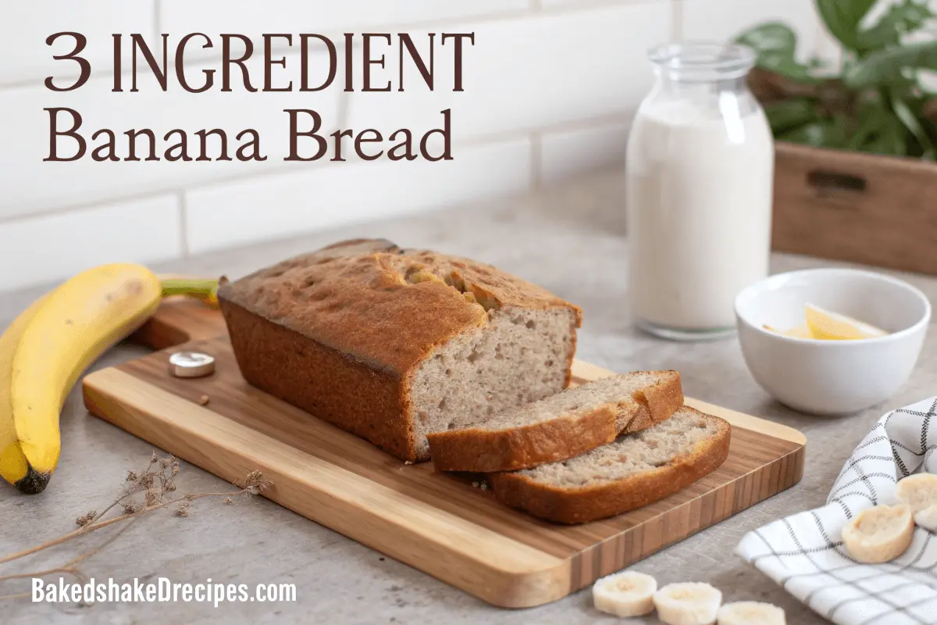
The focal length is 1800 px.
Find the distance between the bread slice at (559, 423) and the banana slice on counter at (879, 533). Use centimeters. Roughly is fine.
It's about 15 cm.
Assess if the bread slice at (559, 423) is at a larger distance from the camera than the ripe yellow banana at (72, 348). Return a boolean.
false
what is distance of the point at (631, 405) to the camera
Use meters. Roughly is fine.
Around 0.83 m.
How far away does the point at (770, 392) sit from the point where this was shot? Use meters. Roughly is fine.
0.92 m from the camera.
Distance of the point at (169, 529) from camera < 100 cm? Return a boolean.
true
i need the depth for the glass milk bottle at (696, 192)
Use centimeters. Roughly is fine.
I'd say 99 cm.
